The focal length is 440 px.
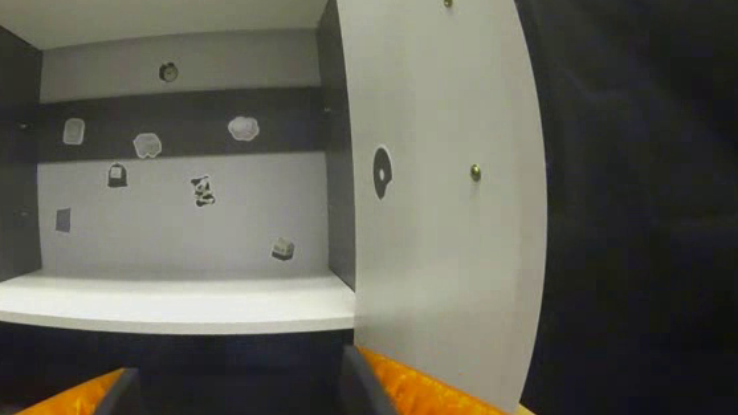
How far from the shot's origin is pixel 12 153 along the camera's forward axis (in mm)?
477

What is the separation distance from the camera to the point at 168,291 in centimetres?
52.4

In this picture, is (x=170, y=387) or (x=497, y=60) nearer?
(x=497, y=60)

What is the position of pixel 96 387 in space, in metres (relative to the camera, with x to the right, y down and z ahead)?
(-0.084, 0.072, 0.108)

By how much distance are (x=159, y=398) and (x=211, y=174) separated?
44.6cm

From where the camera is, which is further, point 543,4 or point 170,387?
point 543,4

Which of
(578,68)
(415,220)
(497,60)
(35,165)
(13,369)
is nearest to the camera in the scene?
(497,60)

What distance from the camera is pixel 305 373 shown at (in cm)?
73.7

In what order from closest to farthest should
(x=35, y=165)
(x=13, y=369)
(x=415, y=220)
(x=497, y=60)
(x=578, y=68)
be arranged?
1. (x=497, y=60)
2. (x=415, y=220)
3. (x=13, y=369)
4. (x=35, y=165)
5. (x=578, y=68)

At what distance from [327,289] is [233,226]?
23.7 centimetres

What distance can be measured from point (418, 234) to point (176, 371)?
0.625 meters

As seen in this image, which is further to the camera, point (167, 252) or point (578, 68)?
point (578, 68)

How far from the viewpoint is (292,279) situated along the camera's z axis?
643 millimetres

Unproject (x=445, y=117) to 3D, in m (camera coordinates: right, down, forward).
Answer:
(0.046, -0.057, 0.238)

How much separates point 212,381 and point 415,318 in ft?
1.777

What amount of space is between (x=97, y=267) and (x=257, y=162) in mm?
363

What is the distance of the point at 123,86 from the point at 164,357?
1.945 ft

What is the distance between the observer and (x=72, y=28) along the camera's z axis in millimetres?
482

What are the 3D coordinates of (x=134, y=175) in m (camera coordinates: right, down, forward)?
(-0.400, -0.061, 0.646)

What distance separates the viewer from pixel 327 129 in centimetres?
68.4

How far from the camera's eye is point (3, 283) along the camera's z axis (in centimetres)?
44.2

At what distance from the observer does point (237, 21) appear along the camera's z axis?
23.63 inches

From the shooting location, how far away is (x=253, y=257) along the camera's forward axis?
710 mm
